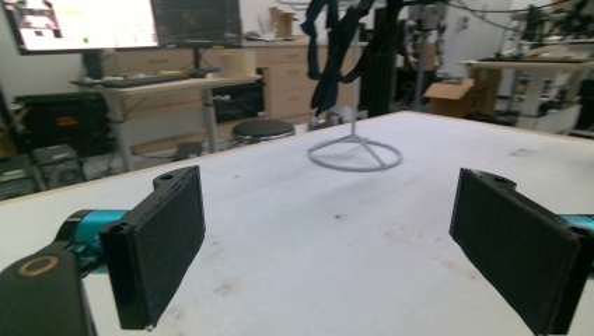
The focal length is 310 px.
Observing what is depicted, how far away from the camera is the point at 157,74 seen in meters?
1.58

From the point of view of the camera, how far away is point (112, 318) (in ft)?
0.59

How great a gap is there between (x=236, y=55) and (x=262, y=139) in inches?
21.68

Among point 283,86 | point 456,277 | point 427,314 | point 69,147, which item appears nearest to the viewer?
point 427,314

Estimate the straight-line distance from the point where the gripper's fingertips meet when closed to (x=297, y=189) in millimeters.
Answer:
233

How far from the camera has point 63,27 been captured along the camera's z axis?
130.1cm

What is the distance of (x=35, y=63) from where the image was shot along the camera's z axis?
2.36 meters

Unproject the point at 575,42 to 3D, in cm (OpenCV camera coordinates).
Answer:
(138.2, -62.4, 150.6)

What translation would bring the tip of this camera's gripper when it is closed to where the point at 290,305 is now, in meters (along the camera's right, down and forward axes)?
(-0.014, 0.079, 0.077)

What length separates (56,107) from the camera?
216.3 cm

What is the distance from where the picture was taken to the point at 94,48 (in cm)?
140.8

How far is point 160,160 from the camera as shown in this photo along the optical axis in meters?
2.30

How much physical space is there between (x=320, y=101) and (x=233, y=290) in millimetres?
247

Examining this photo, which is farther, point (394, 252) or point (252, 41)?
point (252, 41)

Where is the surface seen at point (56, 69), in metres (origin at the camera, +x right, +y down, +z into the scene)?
(-1.955, -0.803, 2.452)

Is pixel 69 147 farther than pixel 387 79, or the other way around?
pixel 387 79

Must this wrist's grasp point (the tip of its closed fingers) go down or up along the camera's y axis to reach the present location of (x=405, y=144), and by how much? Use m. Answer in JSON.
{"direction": "up", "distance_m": 0.045}

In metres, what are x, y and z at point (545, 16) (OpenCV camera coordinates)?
(1.565, -0.957, 1.903)

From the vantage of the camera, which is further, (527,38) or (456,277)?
(527,38)

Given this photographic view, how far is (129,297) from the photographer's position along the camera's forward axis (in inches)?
2.47

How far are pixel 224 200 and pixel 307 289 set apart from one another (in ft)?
0.50

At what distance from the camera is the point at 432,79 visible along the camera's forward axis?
3.62 meters

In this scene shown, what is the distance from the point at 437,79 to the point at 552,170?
3.67m

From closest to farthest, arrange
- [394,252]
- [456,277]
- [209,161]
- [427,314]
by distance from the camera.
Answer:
[427,314] < [456,277] < [394,252] < [209,161]

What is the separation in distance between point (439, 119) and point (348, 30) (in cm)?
41.7

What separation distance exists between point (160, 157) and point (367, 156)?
222.5 centimetres

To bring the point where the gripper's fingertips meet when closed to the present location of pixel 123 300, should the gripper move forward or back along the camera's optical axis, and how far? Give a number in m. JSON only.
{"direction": "back", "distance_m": 0.051}
